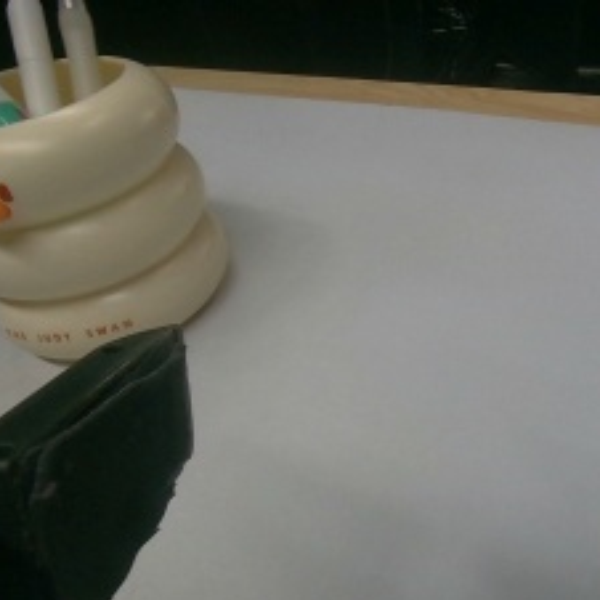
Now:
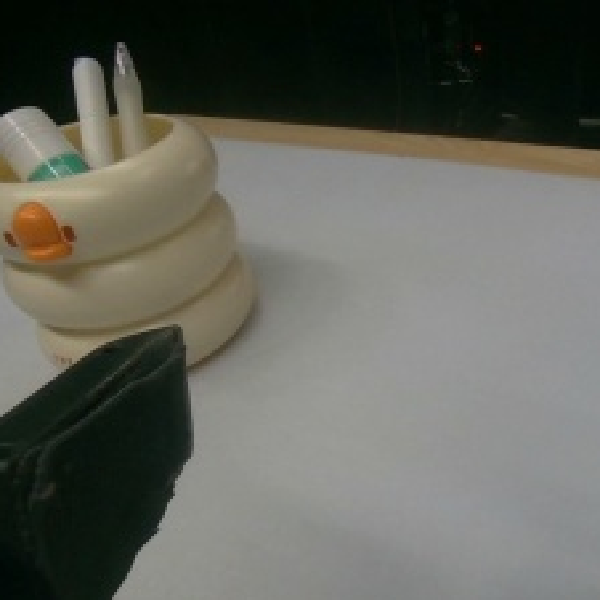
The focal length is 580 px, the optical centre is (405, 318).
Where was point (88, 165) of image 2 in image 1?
[26, 115]
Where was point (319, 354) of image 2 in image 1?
[300, 322]
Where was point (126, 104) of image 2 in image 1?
[74, 45]
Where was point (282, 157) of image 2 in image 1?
[262, 108]
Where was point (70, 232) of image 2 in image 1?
[5, 191]
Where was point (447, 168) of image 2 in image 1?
[438, 117]
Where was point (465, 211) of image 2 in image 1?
[458, 162]
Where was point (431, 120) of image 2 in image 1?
[424, 71]
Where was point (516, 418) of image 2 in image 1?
[514, 390]
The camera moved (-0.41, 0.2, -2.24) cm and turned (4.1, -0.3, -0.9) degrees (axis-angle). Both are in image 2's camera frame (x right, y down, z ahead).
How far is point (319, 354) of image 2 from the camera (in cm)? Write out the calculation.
In image 1: (300, 322)
Lens distortion: small
With the camera's turn undone = (300, 322) rotated by (-4.1, 0.3, 0.9) degrees = (302, 362)
Disparity in x = 302 - 319 = -17 px
Pixels from centre = 302 - 405 = -103 px
Depth = (focal length · move right - pixels from centre · move ahead) / disparity = (580 · (-0.41) - (-103) · (-2.24)) / (-17) = (-237.8 - 230.72) / (-17) = -468.52 / (-17) = 27.6 cm
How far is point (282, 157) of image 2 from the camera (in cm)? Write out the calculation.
In image 1: (262, 108)
Lens distortion: small
With the camera's turn undone = (262, 108) rotated by (-4.1, 0.3, 0.9) degrees = (271, 152)
Disparity in x = 271 - 282 = -11 px
Pixels from centre = 271 - 405 = -134 px
Depth = (focal length · move right - pixels from centre · move ahead) / disparity = (580 · (-0.41) - (-134) · (-2.24)) / (-11) = (-237.8 - 300.16) / (-11) = -537.96 / (-11) = 48.9 cm
